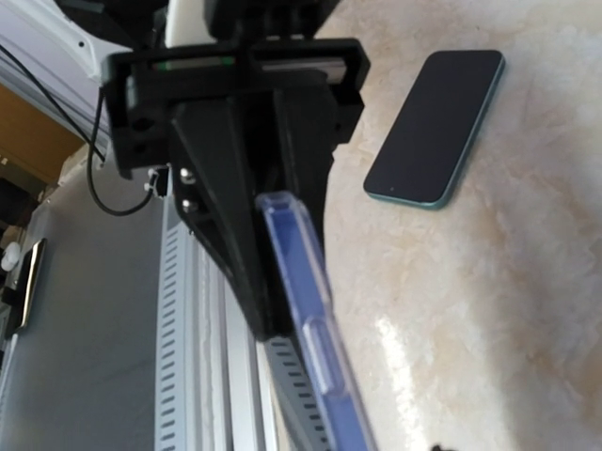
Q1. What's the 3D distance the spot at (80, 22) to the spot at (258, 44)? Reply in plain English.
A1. Straight-line distance, the spot at (80, 22) to the spot at (258, 44): 15.2 cm.

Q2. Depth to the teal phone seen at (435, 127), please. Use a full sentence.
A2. In this image, the depth of the teal phone seen at (435, 127) is roughly 34.9 cm.

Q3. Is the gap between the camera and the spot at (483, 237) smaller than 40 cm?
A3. yes

